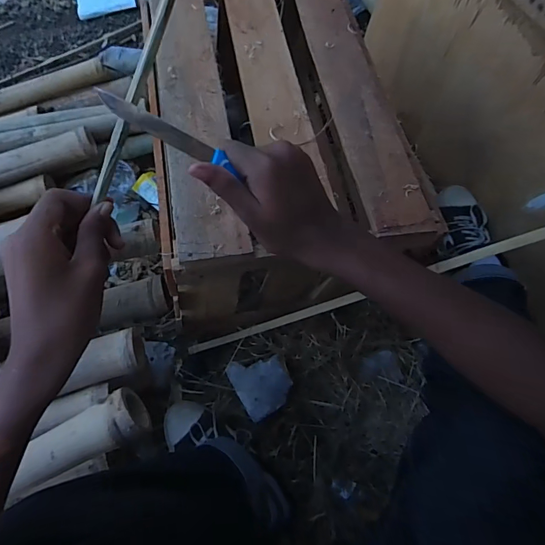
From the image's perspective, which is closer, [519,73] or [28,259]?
[28,259]

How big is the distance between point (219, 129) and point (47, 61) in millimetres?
916

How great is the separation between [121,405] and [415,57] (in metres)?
0.859

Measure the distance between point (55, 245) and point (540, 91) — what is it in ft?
2.336

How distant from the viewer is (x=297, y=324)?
0.746 meters

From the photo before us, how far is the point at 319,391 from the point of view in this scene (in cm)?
76.8

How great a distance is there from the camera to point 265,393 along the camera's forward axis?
2.408ft

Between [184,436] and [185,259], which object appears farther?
[184,436]

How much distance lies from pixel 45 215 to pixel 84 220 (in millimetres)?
28

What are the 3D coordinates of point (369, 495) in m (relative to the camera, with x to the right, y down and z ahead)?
(0.173, 0.401, 0.741)

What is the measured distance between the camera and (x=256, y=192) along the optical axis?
0.978 feet

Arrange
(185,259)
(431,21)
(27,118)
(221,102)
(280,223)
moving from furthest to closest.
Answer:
(27,118), (431,21), (221,102), (185,259), (280,223)

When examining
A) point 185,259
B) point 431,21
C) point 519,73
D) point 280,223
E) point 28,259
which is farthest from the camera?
point 431,21

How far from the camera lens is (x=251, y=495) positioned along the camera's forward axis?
0.569 m

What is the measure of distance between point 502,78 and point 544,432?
0.598 meters

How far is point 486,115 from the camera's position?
0.714 metres

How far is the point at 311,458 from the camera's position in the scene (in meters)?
0.749

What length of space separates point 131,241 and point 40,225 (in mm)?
462

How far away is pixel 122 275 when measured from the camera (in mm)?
893

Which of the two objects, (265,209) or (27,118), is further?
(27,118)

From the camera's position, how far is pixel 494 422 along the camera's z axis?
0.345 meters

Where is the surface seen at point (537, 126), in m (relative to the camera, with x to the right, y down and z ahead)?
(0.423, -0.234, 0.633)

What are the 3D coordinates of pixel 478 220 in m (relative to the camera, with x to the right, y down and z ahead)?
(0.385, -0.098, 0.748)
